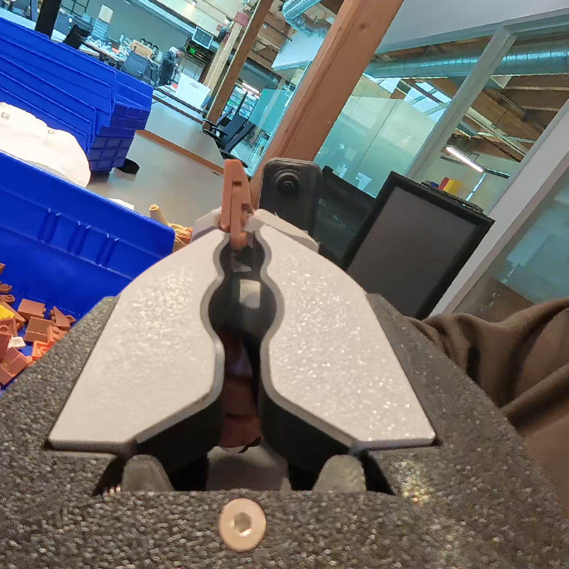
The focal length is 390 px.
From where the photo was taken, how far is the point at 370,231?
0.94 metres

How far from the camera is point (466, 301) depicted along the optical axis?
7.705ft

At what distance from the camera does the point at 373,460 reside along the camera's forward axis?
6.5 centimetres

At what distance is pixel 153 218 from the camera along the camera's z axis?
0.32 metres

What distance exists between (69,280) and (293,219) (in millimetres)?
184

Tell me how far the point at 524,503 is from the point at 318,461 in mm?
30

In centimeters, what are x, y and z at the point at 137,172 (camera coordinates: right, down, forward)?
(-41.5, -31.8, 101.9)

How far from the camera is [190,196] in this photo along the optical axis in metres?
1.13

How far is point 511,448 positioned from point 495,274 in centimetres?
248.4

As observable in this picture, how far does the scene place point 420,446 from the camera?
0.07 m

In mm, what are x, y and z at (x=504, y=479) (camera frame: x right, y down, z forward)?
(32, 29, 64)

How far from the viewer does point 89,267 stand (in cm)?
29.3

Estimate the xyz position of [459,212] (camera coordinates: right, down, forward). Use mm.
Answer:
(382, -168, 898)

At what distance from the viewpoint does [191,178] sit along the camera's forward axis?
1.33 meters

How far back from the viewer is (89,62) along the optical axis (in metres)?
0.67
